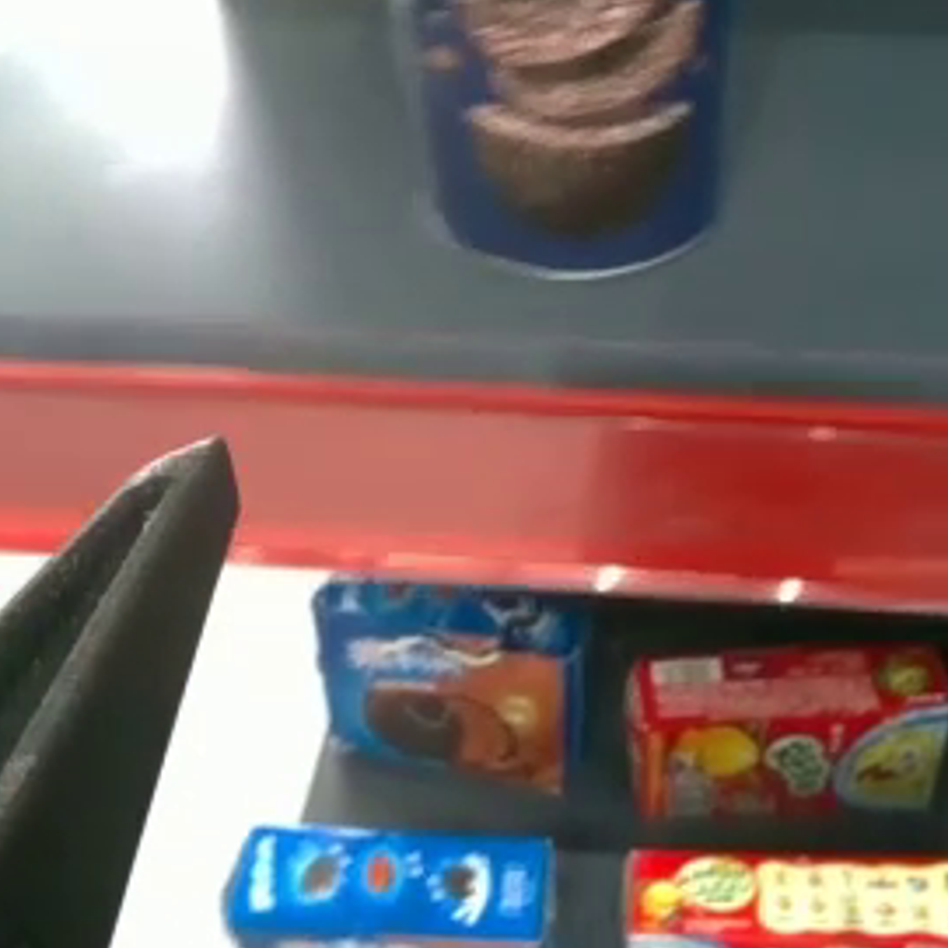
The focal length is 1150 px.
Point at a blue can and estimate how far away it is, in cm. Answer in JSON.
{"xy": [564, 5], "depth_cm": 20.0}
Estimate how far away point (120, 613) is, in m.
0.10
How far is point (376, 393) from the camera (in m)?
0.23
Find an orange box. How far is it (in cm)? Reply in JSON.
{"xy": [774, 939], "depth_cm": 47.7}
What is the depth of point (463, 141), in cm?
22.9
